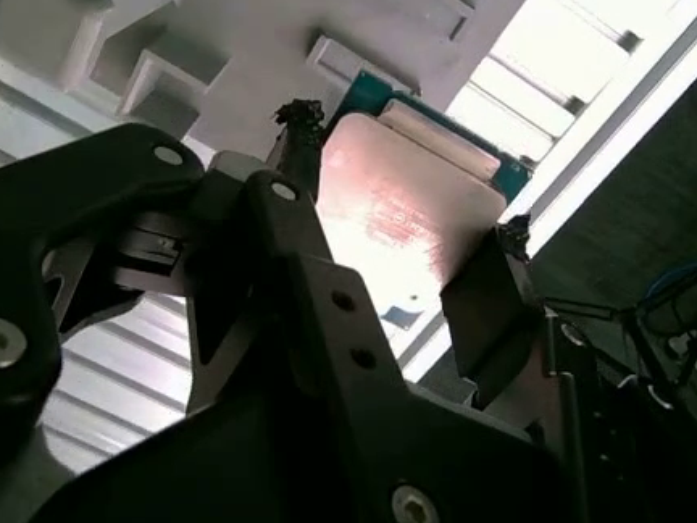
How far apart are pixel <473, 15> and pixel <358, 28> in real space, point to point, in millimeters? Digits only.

55

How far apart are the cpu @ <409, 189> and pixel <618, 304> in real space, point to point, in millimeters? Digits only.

1389

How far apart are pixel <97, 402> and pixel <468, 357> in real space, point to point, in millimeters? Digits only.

395

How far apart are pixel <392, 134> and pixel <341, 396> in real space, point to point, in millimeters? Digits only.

79

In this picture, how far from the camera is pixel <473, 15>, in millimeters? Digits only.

295

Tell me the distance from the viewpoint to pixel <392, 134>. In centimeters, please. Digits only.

13.8

